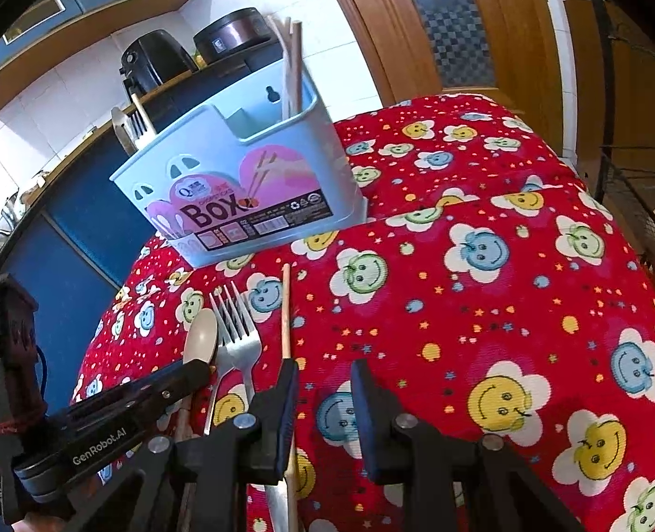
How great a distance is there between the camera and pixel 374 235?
0.620 ft

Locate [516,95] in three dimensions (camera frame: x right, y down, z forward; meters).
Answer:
(0.815, -0.770, 0.890)

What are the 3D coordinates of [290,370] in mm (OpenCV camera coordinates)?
(-15, 41, 108)

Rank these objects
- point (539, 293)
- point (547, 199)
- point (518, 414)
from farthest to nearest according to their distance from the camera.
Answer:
point (547, 199)
point (539, 293)
point (518, 414)

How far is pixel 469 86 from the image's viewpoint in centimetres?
98.2

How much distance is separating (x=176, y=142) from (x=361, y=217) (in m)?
0.151

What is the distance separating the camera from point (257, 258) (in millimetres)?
228

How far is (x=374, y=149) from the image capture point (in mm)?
315

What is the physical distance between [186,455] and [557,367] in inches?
5.81

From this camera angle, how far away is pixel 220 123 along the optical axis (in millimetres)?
154

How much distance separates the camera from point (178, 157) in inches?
6.82

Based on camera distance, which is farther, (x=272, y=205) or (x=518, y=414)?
(x=272, y=205)

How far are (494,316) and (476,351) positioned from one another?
0.068ft

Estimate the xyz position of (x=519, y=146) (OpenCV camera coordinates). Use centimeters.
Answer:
(18.2, -11.9, 21.3)

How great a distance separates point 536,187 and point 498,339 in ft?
0.463

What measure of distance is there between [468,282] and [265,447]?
0.130 metres

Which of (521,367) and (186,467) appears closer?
(186,467)

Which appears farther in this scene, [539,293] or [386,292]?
[386,292]

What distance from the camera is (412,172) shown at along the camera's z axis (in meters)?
0.254

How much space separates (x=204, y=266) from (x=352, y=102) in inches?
52.05

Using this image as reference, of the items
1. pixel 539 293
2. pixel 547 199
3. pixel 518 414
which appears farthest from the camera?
pixel 547 199

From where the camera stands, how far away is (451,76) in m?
0.984

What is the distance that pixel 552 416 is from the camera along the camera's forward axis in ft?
0.261
